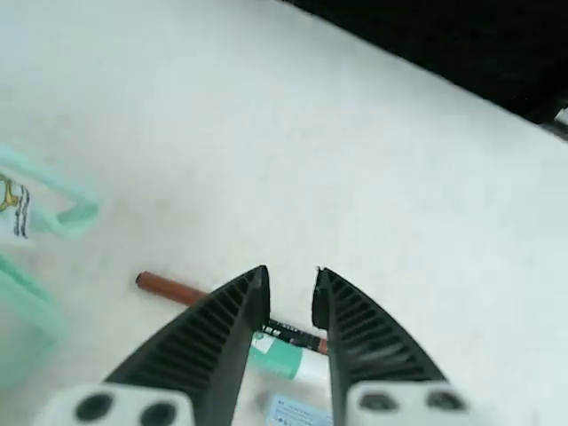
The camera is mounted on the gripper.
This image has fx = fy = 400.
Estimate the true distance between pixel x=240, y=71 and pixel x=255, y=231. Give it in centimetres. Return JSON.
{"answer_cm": 13.8}

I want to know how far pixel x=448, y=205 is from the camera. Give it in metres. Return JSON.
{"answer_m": 0.308}

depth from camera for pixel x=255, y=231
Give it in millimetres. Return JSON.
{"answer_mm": 272}

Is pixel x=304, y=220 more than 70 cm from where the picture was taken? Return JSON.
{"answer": false}

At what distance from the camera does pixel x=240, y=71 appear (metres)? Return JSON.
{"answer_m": 0.324}

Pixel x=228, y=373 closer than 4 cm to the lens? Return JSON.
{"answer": false}

